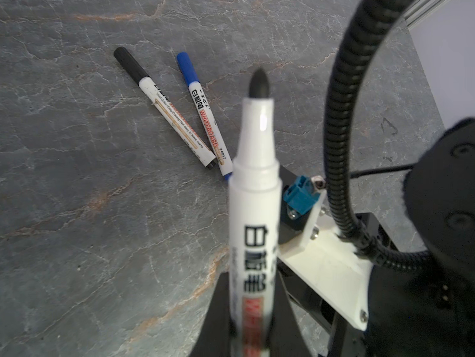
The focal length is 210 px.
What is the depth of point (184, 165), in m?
0.21
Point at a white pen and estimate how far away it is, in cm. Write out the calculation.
Location: (247, 278)
Endpoints: (228, 212), (279, 213)
Span in the image = √((279 − 228)² + (213 − 212)²) = 51 px
Physical span ≈ 1.3 cm
Depth = focal length × physical span / span in the image = 210 × 1.3 / 51 = 5.4 cm
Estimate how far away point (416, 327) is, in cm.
10.6
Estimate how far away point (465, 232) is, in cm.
5.8
